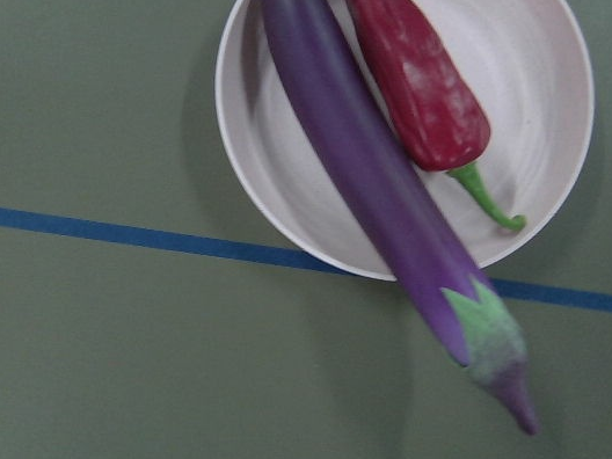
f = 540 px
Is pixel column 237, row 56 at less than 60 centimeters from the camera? yes
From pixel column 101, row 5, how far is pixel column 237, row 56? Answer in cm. Somewhere around 9.0 centimeters.
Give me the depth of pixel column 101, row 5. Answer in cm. That's 30.6 centimeters.
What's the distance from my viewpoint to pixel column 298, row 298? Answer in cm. It's 30.3 centimeters away.
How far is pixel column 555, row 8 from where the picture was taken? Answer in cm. Maybe 28.7 centimeters.
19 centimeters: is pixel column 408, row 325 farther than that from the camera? yes
